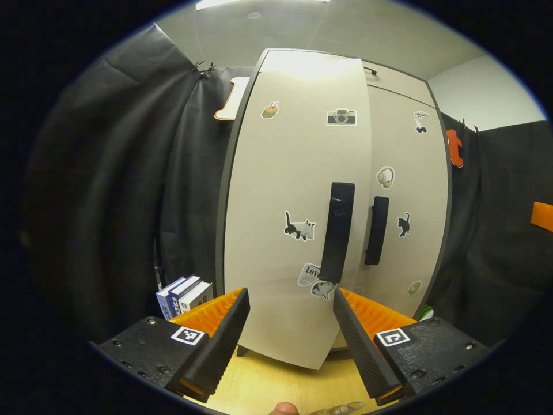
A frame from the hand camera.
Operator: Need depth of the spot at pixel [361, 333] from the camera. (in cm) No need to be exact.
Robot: I'd estimate 7 centimetres.
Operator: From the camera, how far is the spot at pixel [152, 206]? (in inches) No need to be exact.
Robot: That's 24 inches.
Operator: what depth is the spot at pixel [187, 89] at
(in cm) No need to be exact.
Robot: Somewhere near 65 centimetres.
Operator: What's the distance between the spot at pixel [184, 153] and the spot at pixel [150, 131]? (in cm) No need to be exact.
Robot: That's roughly 20 centimetres.
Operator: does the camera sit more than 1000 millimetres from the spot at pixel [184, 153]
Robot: Nope.
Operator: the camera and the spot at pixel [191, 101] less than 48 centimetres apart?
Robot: Nope.
